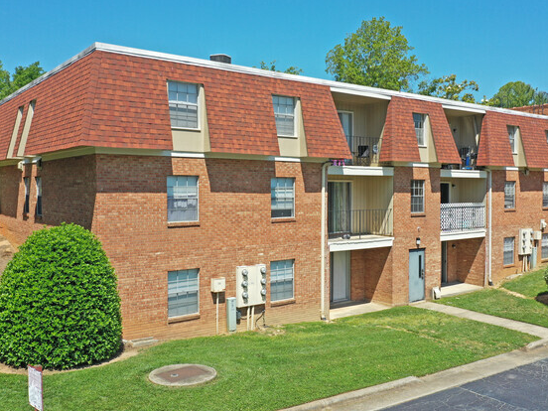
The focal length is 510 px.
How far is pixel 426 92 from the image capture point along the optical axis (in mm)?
46363

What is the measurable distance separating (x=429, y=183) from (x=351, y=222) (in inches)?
147

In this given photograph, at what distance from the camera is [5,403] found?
9251 millimetres

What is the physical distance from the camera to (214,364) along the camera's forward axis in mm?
11727

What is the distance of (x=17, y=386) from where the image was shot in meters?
10.1

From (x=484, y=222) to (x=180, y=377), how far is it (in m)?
18.0

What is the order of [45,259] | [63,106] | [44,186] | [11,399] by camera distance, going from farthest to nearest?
[44,186] → [63,106] → [45,259] → [11,399]

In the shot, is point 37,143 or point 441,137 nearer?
point 37,143

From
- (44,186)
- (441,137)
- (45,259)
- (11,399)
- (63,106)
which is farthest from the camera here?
(441,137)

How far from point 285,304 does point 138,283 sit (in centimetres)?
527

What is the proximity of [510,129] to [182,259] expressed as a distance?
18.5 meters

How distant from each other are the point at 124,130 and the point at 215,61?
467cm

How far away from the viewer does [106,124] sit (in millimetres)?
13043

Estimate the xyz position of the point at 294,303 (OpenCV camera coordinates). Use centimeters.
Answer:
(70, 334, 1732)

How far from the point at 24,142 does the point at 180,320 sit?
31.0ft

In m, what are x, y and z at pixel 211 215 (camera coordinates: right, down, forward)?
(-1.87, 0.31, 15.33)

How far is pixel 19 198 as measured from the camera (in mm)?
20581

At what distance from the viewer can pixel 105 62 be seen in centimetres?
1347

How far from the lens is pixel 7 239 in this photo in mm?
22478

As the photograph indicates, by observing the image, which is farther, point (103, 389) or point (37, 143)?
point (37, 143)

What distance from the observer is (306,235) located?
17597 millimetres

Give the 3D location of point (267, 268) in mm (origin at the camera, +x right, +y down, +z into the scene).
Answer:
(-211, 2076, 16710)
